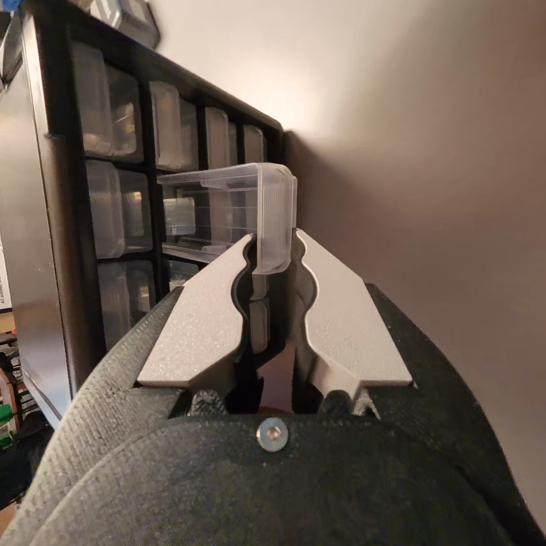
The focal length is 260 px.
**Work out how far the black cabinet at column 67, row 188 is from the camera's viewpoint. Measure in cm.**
13

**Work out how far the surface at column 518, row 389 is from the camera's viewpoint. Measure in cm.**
20

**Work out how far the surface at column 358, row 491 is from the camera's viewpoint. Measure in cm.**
4

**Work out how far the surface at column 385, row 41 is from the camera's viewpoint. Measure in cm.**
21

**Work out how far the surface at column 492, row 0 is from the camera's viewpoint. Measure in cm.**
17

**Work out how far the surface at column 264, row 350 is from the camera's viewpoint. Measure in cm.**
29

